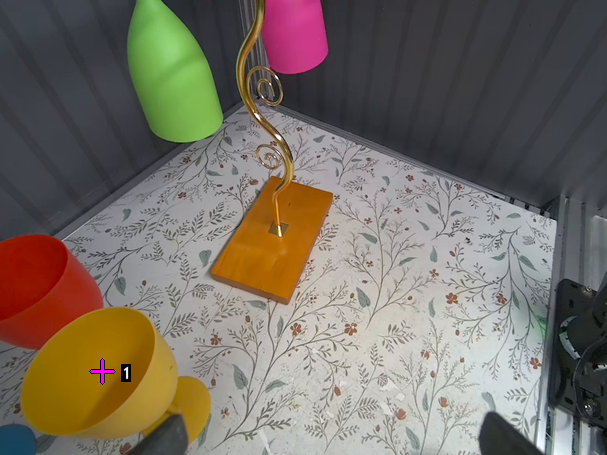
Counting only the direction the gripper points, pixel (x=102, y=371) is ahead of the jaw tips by 13.0 centimeters.
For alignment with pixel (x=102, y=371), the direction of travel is left.
